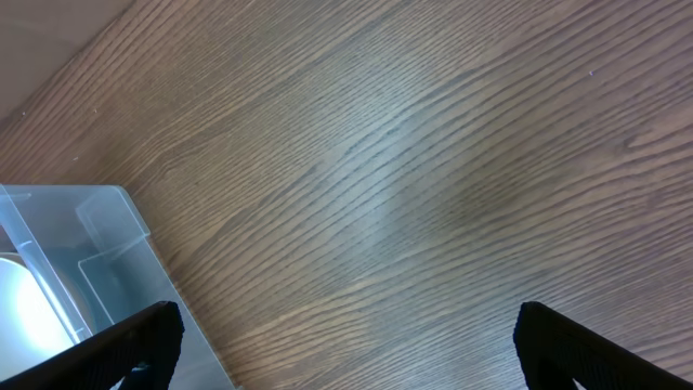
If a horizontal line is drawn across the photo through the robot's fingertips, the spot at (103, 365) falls below it.
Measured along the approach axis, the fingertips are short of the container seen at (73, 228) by 0.220 metres.
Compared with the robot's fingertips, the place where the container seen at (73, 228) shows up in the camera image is higher.
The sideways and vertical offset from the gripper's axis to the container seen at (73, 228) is 0.265 metres to the left and 0.100 metres down.
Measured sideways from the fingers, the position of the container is 0.265 metres to the left.
